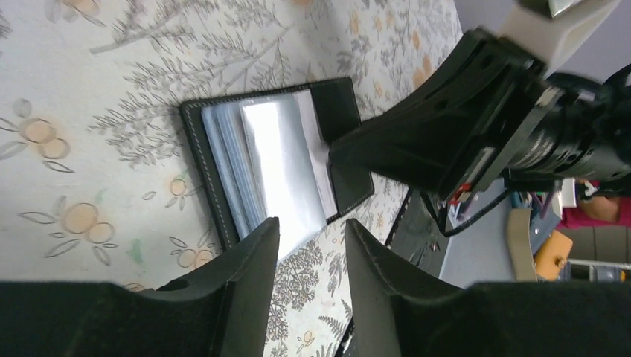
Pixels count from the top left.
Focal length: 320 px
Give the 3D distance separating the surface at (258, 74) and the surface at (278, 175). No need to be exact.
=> 7cm
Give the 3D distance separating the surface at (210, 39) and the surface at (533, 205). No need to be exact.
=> 76cm
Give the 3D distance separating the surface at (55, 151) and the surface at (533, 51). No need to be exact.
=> 24cm
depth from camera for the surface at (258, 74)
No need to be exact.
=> 21cm
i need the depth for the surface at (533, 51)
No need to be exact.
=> 18cm
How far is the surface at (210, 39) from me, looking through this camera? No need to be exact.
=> 18cm
